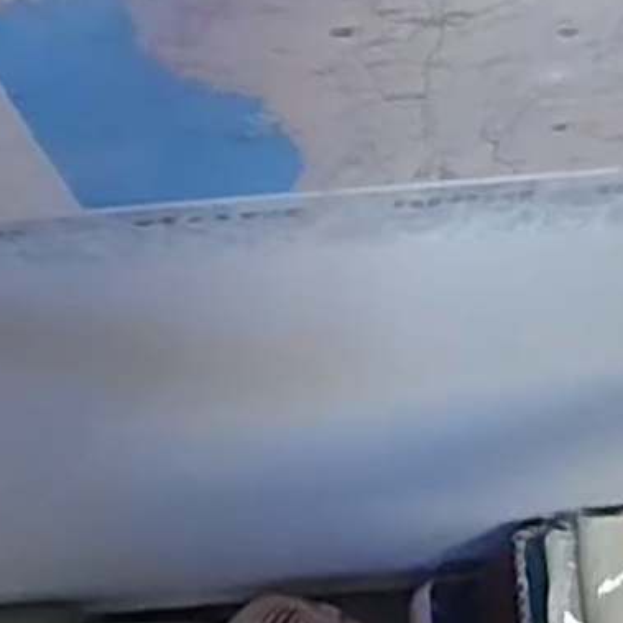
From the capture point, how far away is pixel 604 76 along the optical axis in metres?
0.301

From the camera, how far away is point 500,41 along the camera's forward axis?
0.279 meters

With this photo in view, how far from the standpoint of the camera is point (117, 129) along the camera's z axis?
310 mm

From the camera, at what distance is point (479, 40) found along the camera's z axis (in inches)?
10.91

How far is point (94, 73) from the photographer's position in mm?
284

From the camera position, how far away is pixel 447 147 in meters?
0.334

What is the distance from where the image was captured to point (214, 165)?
333 millimetres
